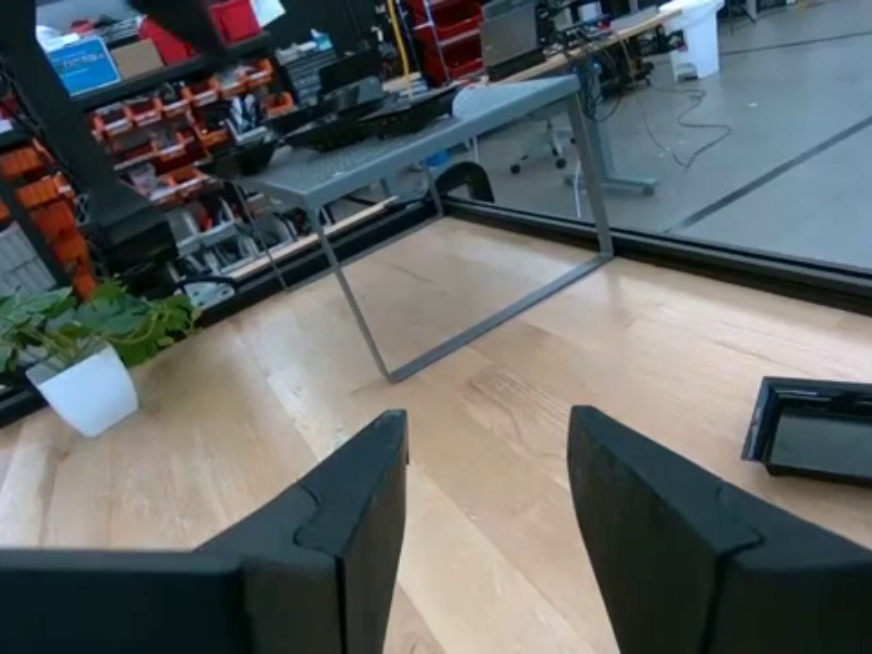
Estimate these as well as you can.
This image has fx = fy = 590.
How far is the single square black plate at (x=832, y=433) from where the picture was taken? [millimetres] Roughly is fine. 266 millimetres
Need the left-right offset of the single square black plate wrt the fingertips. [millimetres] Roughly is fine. right 175 millimetres
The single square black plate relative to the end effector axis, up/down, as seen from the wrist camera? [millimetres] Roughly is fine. down 82 millimetres
